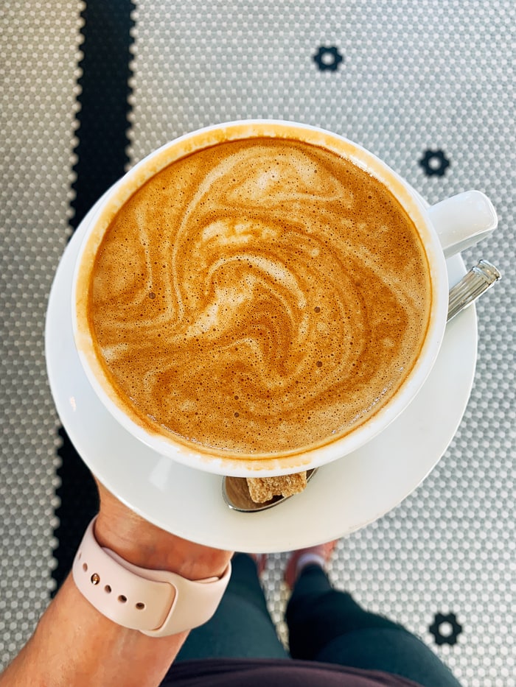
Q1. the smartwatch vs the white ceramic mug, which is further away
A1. The smartwatch

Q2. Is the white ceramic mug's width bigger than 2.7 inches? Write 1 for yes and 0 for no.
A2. 1

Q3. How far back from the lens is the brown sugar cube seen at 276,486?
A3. 12 inches

